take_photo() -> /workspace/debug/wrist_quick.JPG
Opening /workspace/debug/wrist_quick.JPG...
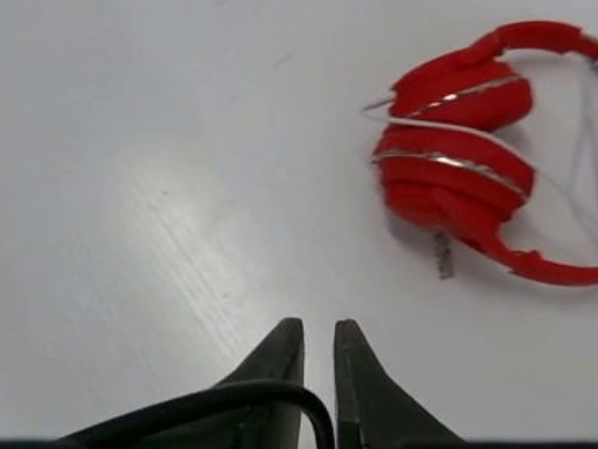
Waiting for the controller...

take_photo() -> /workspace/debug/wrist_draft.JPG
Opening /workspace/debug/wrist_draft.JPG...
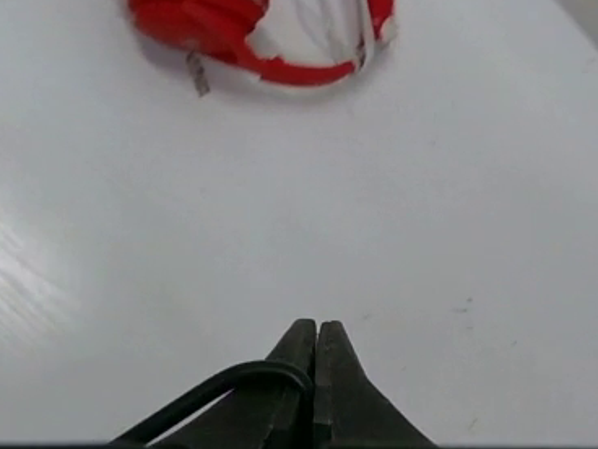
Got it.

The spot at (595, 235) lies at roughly 21 inches from the camera.
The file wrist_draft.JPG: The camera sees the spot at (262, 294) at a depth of 17 inches.
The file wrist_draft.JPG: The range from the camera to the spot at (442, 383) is 18 inches.
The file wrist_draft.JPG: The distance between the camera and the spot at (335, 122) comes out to 19 inches.
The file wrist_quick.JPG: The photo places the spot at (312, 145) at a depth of 17 inches.
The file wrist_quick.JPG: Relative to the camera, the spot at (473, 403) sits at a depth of 14 inches.
